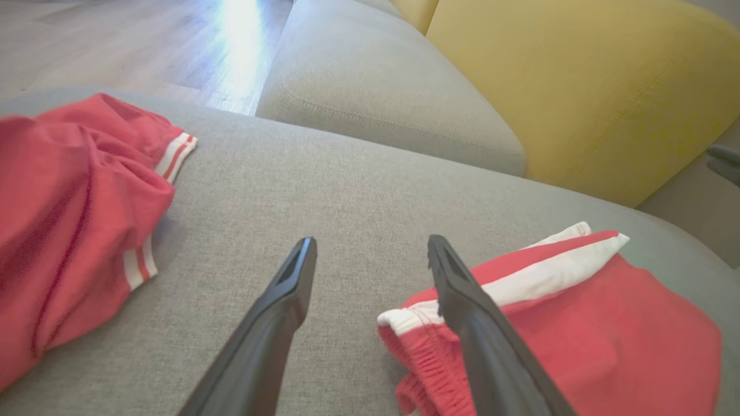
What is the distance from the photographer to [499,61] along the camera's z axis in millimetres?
803

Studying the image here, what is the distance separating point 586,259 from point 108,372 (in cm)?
31.8

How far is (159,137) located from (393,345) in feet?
0.71

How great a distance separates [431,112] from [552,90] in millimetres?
315

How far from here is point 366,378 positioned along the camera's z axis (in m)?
0.14

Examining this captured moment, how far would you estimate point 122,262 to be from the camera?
0.13 meters

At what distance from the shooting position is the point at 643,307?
229 millimetres

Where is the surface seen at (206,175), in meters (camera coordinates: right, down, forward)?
(-0.125, -0.035, 0.214)

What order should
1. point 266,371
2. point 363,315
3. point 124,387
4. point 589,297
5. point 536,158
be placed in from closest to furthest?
point 266,371 < point 124,387 < point 363,315 < point 589,297 < point 536,158

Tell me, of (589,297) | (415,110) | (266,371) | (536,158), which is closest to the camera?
(266,371)

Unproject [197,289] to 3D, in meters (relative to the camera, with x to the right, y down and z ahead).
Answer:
(-0.093, 0.037, 0.151)

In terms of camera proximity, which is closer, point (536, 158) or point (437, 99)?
point (437, 99)

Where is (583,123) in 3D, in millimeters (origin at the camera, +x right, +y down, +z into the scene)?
(424, -194, 549)

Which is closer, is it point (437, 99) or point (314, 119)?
point (314, 119)

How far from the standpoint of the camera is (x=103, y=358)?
0.12 m

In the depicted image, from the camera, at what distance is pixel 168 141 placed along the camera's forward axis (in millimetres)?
212

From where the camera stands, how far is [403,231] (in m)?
0.23

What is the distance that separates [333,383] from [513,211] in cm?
26.2

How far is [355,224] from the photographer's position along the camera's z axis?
0.717ft

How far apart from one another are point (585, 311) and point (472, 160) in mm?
407

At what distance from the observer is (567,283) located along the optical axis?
0.20m

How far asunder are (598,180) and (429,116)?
0.40 metres

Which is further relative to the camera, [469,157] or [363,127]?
[469,157]
